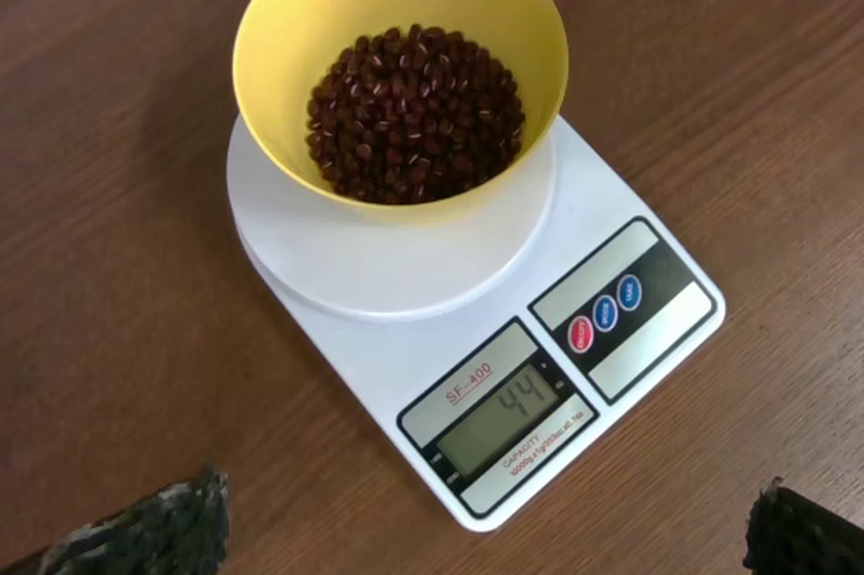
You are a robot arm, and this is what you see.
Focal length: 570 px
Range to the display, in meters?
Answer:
Roughly 0.239 metres
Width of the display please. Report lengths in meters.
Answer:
Roughly 0.020 metres
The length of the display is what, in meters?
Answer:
Roughly 0.051 metres
